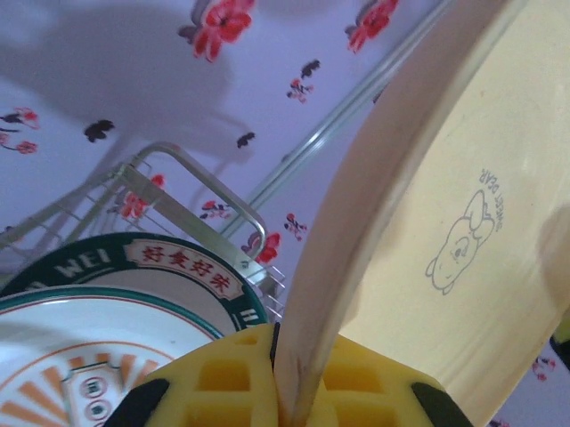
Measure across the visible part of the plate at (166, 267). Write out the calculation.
Actual size: about 12.7 cm
Edge pixels: (41, 258), (256, 295)
Size in pixels = sqrt((256 - 41)^2 + (295 - 258)^2) = 218 px
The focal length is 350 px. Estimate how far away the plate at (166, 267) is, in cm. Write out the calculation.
Distance = focal length * actual size / size in pixels = 350 * 12.7 / 218 = 20.4 cm
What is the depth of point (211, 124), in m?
0.600
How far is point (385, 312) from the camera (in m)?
0.119
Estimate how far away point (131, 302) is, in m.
0.163
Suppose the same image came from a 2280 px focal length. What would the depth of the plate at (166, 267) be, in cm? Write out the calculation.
Distance = focal length * actual size / size in pixels = 2280 * 12.7 / 218 = 132.8 cm
